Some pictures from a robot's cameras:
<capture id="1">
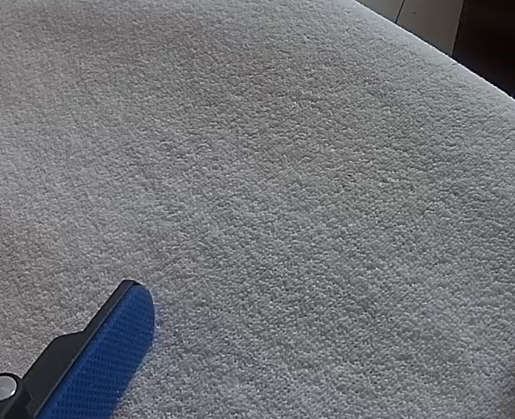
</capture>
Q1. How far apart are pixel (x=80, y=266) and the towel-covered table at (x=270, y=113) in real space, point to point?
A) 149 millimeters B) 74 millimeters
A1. B

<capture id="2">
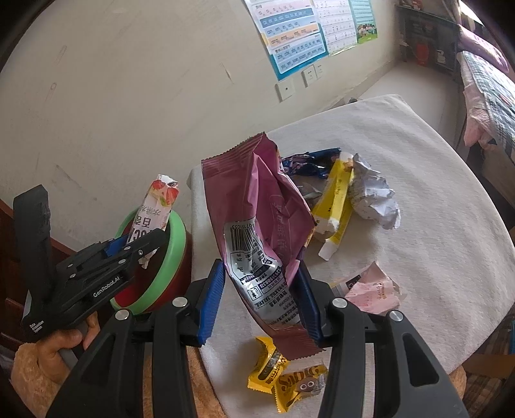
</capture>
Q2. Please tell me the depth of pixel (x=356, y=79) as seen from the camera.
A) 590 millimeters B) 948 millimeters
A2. B

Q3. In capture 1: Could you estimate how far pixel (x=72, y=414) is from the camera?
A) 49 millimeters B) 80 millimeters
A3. B

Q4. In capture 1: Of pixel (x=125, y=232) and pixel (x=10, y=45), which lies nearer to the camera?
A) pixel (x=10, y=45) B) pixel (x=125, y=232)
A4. B

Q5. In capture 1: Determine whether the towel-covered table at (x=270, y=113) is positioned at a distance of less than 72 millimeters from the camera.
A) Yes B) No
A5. B

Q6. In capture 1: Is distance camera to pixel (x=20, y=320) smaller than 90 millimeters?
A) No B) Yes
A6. A

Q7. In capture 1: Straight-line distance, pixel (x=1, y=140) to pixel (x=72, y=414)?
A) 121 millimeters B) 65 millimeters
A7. A

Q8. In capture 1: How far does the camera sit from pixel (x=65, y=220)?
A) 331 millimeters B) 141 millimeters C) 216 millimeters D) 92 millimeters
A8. B

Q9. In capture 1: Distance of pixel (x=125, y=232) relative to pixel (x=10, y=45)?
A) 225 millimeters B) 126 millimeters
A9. B

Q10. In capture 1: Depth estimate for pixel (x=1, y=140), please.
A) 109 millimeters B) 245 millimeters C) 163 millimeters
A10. C

